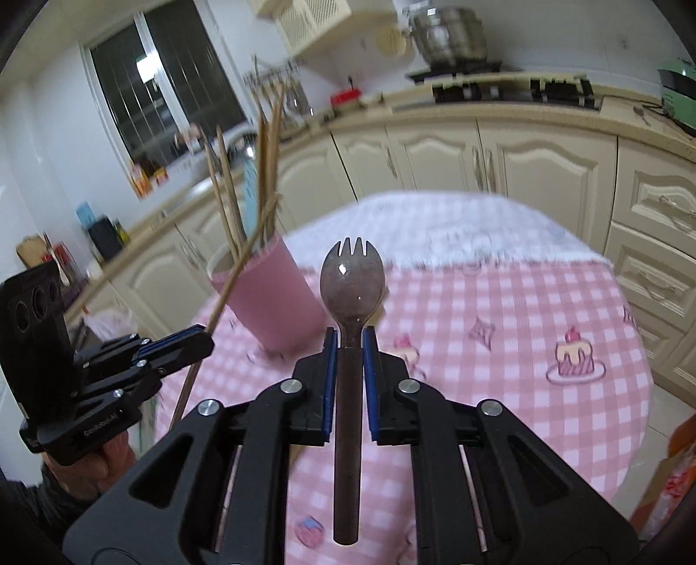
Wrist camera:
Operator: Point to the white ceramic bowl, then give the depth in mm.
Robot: no white ceramic bowl visible
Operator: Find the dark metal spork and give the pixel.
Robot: column 351, row 283
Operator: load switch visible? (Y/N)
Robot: N
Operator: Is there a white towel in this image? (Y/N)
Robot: Y
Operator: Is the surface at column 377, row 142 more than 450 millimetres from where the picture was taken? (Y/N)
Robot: Y
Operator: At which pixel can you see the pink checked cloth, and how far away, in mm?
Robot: column 522, row 330, 189 millimetres
